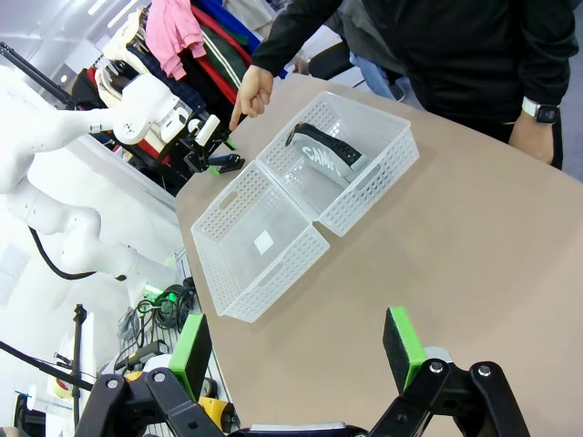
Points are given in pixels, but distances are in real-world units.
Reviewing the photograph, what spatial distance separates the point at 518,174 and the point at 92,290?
228.6 cm

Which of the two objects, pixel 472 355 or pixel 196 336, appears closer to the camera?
pixel 196 336

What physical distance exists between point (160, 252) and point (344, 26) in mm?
1897

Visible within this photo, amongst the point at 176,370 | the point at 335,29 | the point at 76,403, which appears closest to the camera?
the point at 176,370

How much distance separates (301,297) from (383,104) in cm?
42.9

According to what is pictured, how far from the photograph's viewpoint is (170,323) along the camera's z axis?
0.932 metres

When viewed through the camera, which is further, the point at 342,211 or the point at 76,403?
the point at 76,403

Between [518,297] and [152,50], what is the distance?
1.902m

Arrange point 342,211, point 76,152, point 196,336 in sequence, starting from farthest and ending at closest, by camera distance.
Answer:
1. point 76,152
2. point 342,211
3. point 196,336

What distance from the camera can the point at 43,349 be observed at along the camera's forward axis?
1637mm

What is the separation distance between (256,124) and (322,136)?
1.605 ft

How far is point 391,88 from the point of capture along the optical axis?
2.098 m

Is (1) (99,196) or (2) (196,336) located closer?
(2) (196,336)

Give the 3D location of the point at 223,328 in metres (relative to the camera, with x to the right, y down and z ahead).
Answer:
(-0.129, 0.196, 0.599)

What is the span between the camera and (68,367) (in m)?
1.047

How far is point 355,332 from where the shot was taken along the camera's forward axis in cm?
42.9

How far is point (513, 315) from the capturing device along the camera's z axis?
307mm

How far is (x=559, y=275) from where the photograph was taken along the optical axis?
28.8cm

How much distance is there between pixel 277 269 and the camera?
1.657 ft

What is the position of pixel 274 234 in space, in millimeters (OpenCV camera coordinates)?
(-34, 19, 648)

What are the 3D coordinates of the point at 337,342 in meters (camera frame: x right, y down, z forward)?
(0.063, 0.164, 0.439)

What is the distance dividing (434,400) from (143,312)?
107.1 cm

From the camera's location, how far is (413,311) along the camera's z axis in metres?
0.393
